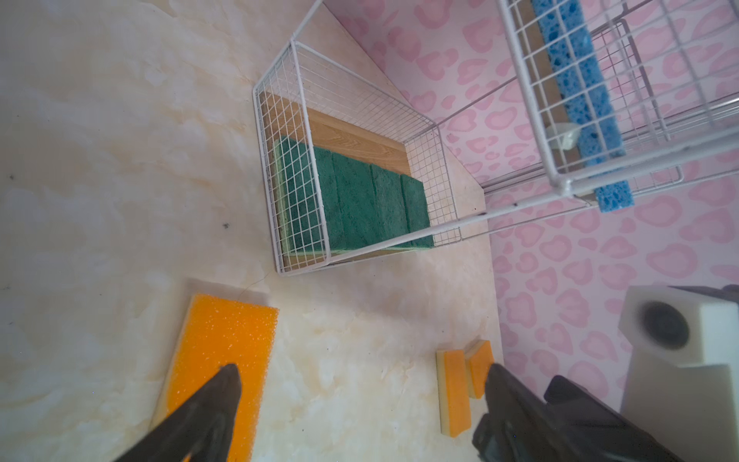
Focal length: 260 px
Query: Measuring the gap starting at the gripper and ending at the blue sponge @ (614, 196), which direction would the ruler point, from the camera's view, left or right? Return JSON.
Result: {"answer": "right"}
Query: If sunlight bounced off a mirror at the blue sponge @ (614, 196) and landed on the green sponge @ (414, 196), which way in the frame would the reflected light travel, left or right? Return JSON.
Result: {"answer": "left"}
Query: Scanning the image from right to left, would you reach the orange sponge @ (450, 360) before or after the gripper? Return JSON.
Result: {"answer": "before"}
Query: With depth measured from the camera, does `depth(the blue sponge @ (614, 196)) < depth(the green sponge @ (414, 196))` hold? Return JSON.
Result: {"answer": "yes"}
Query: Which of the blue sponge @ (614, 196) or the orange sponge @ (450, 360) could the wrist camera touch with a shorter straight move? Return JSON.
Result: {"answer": "the blue sponge"}
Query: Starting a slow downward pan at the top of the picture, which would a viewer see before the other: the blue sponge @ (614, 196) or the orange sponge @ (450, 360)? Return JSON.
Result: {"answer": "the blue sponge"}
